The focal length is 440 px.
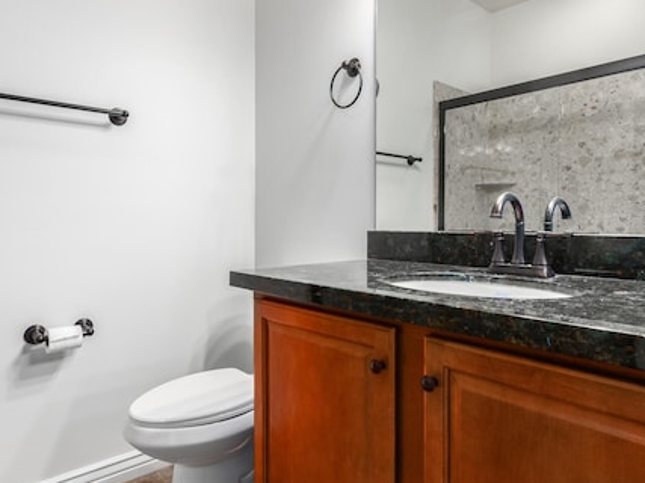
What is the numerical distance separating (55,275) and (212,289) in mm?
620

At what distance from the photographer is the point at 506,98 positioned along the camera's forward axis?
1284 millimetres

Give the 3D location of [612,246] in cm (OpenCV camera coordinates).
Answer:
(69, 1, 107)

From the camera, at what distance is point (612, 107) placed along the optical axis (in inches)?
43.2

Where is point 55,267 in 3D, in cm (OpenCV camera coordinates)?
(-92, 9, 147)

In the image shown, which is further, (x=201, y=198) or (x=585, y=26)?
(x=201, y=198)

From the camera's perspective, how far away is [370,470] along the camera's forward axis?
35.3 inches

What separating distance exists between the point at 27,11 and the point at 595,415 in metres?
1.83

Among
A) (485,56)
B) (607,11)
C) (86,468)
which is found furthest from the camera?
(86,468)

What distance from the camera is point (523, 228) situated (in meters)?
1.16

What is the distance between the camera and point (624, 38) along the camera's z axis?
1.08 metres

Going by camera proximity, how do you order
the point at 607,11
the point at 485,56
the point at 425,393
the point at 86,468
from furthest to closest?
the point at 86,468 → the point at 485,56 → the point at 607,11 → the point at 425,393

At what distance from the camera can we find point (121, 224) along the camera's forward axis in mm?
1618

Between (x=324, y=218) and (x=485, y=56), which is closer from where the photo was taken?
(x=485, y=56)

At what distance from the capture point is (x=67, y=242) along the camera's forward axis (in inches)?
58.8

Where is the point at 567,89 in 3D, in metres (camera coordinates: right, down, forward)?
(0.65, -0.41, 1.17)

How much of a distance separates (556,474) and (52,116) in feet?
5.46

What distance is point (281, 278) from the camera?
3.38 feet

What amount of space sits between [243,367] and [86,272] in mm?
839

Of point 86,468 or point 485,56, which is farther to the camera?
point 86,468

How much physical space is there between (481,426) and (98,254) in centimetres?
139

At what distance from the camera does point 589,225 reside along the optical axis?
1.12 m

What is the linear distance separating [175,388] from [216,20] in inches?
59.9
